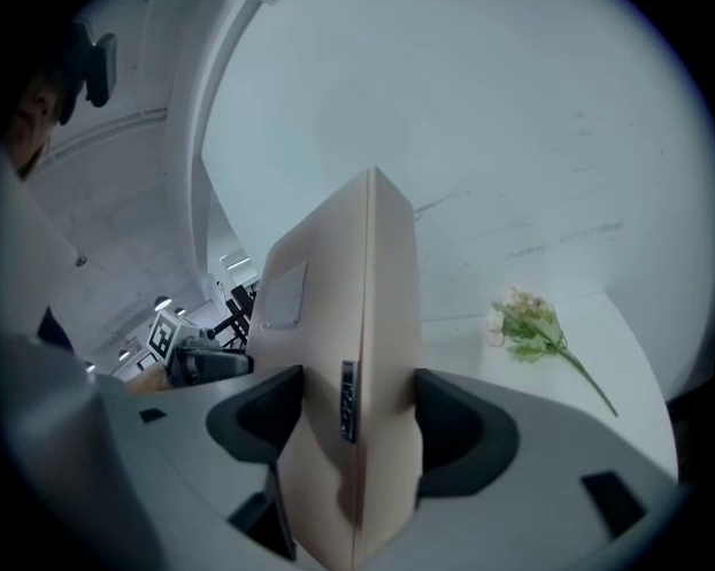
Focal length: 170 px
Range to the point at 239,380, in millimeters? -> It's roughly 64 mm from the lens.
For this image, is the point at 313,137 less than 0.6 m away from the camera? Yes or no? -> yes
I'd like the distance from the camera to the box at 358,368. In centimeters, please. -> It's 7.1 cm away.
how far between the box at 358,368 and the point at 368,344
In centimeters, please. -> Just about 1.2 cm.
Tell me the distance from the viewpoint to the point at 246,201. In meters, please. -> The point at 246,201 sits about 0.686 m away.
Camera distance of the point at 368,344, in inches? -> Maybe 2.9 in.
